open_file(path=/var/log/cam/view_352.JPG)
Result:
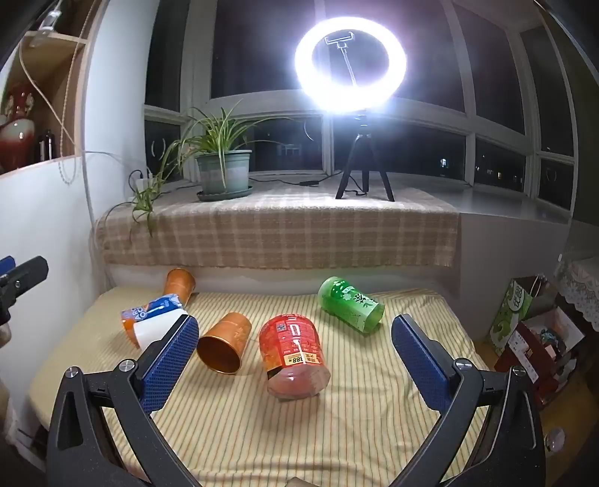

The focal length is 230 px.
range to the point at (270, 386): 9.4 inches
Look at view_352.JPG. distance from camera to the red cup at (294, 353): 9.8 inches
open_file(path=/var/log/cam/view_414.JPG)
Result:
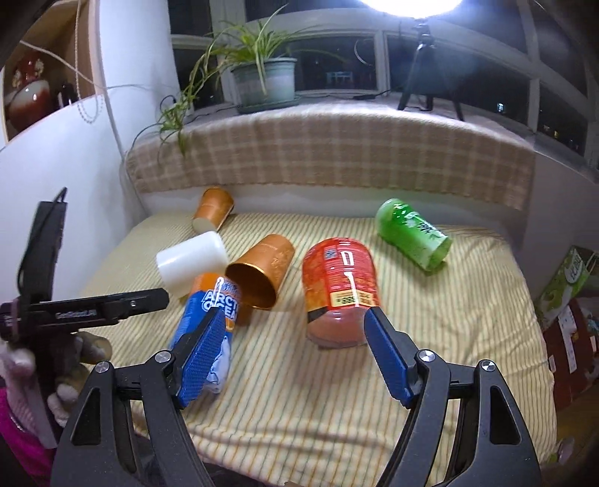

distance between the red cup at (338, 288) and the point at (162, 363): 6.3 inches
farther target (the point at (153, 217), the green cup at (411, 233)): The point at (153, 217)
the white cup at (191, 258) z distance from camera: 11.3 inches
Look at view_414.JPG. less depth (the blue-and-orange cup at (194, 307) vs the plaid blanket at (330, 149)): The blue-and-orange cup
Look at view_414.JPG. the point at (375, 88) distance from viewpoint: 33.1 inches
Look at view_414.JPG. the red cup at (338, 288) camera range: 7.9 inches
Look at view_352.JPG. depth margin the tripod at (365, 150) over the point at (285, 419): 9.2 inches
